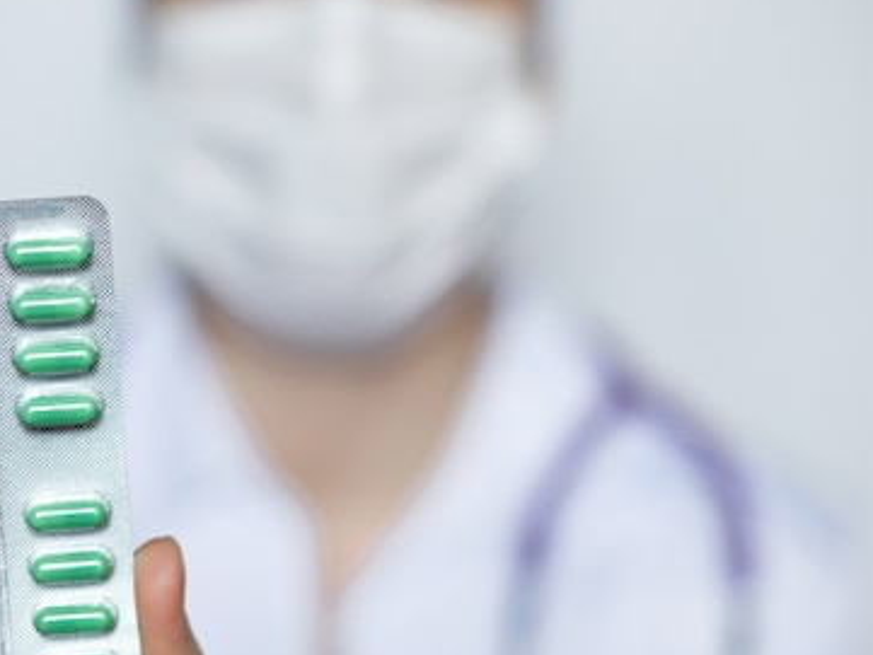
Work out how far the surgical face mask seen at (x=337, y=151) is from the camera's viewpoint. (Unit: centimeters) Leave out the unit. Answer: 101.8
